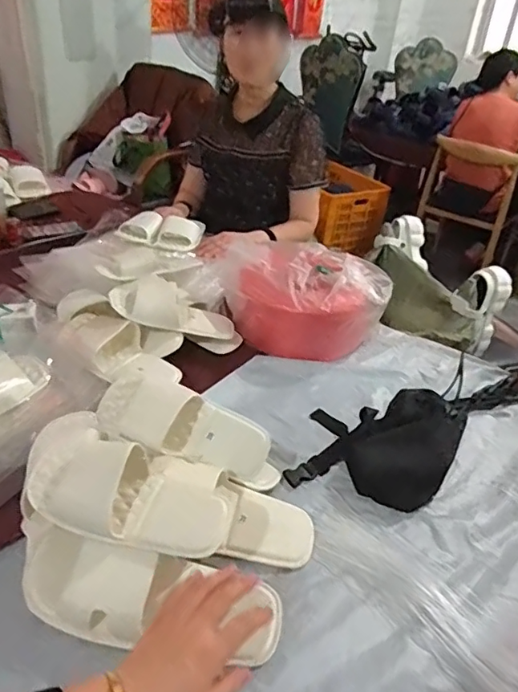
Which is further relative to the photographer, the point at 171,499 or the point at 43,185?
the point at 43,185

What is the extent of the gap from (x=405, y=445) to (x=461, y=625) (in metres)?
0.246

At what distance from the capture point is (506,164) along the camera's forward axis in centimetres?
236.9

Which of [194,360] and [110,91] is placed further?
[110,91]

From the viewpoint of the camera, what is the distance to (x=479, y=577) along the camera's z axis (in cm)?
65.6

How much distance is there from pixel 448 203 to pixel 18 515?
2.591m

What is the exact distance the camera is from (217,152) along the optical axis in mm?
1496

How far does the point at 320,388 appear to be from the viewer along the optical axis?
3.130ft

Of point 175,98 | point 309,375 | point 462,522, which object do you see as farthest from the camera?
point 175,98

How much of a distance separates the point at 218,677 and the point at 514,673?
326 millimetres

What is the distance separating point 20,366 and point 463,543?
0.725 meters

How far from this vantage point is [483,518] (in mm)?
727

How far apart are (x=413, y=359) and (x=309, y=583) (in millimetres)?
549

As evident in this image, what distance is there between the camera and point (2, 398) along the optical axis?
32.23 inches

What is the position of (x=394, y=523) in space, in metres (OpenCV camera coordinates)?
(0.184, 0.240, 0.721)

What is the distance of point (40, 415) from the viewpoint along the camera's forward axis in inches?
31.60

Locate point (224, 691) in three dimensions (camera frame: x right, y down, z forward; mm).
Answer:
(-29, 296, 456)

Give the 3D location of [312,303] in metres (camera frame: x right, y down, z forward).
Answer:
(0.098, -0.077, 0.975)

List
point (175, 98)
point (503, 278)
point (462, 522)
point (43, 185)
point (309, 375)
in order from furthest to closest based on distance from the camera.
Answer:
point (175, 98)
point (43, 185)
point (503, 278)
point (309, 375)
point (462, 522)

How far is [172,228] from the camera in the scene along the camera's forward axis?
136.5 cm

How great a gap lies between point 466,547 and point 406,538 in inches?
2.95

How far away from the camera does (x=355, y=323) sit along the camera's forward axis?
1.006m

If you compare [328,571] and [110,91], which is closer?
[328,571]
